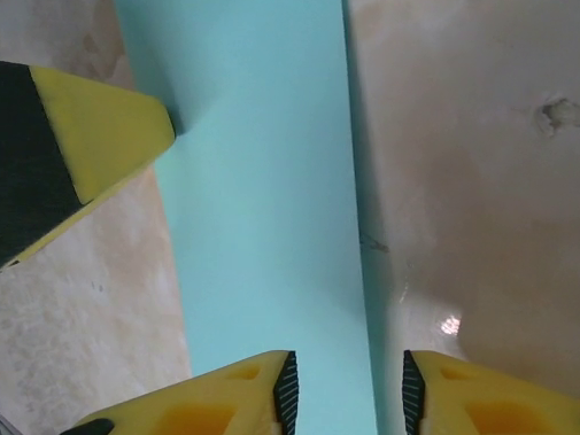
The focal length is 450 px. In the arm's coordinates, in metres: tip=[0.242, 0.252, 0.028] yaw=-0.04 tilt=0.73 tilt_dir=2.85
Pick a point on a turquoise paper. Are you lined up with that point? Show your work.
Turquoise paper: pixel (229, 6)
Where the gripper would land if it went straight down: (403, 332)
Offset right in the image ≈ -0.058 m
Offset up in the image ≈ 0.076 m
Image right, in the arm's axes = (cos(yaw), sin(yaw)) = (cos(-0.04), sin(-0.04)) = (0.999, -0.040)
Image up, in the arm's axes = (-sin(yaw), cos(yaw)) = (0.040, 0.999)
Move = offset right * image right + offset up * image up = -0.058 * (0.999, -0.040) + 0.076 * (0.040, 0.999) = (-0.055, 0.078) m
New position = tip + move = (0.242, 0.252) + (-0.055, 0.078) = (0.187, 0.330) m
Distance to move = sqrt((-0.055)^2 + 0.078^2) = 0.095 m
Lined up (within 0.02 m)? 0.095 >= 0.02, so no
